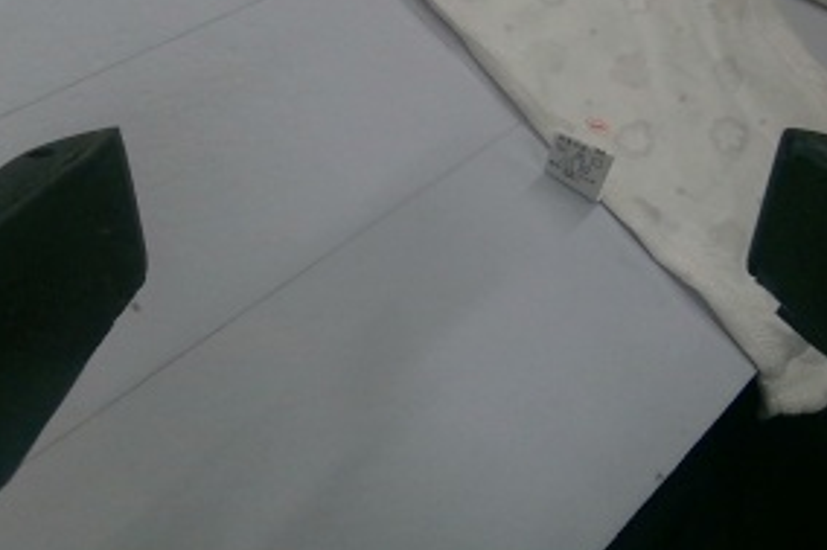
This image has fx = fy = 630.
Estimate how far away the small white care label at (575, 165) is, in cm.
19.6
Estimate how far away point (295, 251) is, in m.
0.184
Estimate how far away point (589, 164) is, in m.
0.196
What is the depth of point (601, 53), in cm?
23.5
